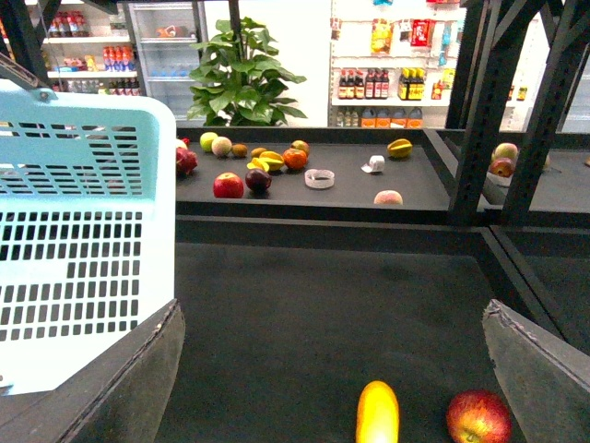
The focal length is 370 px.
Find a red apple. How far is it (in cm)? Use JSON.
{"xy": [228, 185], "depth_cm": 106.8}
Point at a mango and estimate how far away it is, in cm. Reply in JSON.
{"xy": [377, 413], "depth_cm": 47.8}
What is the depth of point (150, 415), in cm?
8.2
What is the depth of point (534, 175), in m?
0.82
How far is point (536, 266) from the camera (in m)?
0.83
